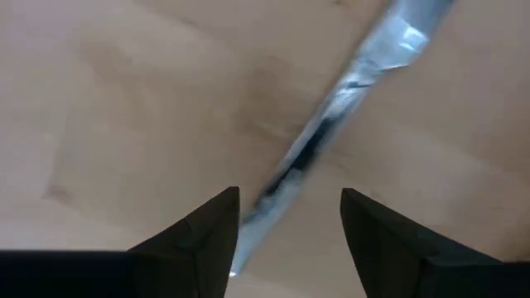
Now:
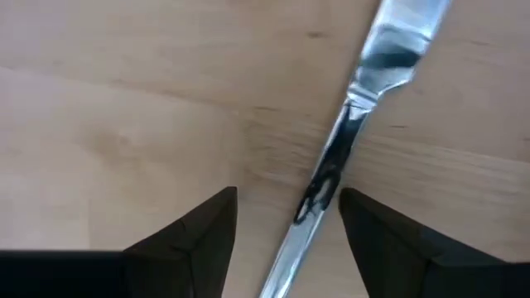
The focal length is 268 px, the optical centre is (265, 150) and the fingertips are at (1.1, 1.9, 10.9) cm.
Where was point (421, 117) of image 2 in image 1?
[409, 100]
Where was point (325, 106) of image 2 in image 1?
[329, 69]
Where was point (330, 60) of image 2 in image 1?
[343, 28]
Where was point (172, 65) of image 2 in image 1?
out of view
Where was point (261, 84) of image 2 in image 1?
[275, 35]
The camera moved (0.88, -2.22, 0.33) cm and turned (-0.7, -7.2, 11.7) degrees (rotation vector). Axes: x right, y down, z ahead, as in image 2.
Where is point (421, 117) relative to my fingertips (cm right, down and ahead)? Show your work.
In image 1: (409, 100)
Lens distortion: small
With the camera's turn undone = (409, 100) rotated by (0.7, 7.2, -11.7) degrees = (441, 58)
Disparity in y = 58 - 117 = -59 px
Pixels from centre = 58 - 150 = -92 px
Depth = (focal length * move down - pixels from centre * move ahead) / disparity = (268 * (-2.22) - (-92) * 0.33) / (-59) = (-594.96 - (-30.36)) / (-59) = -564.6 / (-59) = 9.6 cm
Right of the camera = (x - centre x) * depth / focal length = (421 - 265) * 9.6 / 268 = 5.6 cm
Down from the camera = (y - centre y) * depth / focal length = (117 - 150) * 9.6 / 268 = -1.2 cm
From the fingertips = (right, down, depth) - fingertips = (5.6, -1.2, 9.6) - (1.1, 1.9, 10.9) = (4.5, -3.1, -1.3) cm
Would closing now pinch that exact spot? no
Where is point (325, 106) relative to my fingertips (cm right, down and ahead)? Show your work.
In image 1: (329, 69)
Lens distortion: small
With the camera's turn undone = (329, 69) rotated by (0.7, 7.2, -11.7) degrees = (347, 47)
Disparity in y = 47 - 106 = -59 px
Pixels from centre = 47 - 150 = -103 px
Depth = (focal length * move down - pixels from centre * move ahead) / disparity = (268 * (-2.22) - (-103) * 0.33) / (-59) = (-594.96 - (-33.99)) / (-59) = -560.97 / (-59) = 9.5 cm
Right of the camera = (x - centre x) * depth / focal length = (325 - 265) * 9.5 / 268 = 2.1 cm
Down from the camera = (y - centre y) * depth / focal length = (106 - 150) * 9.5 / 268 = -1.6 cm
From the fingertips = (right, down, depth) - fingertips = (2.1, -1.6, 9.5) - (1.1, 1.9, 10.9) = (1.0, -3.5, -1.4) cm
Would closing now pinch that exact spot? no
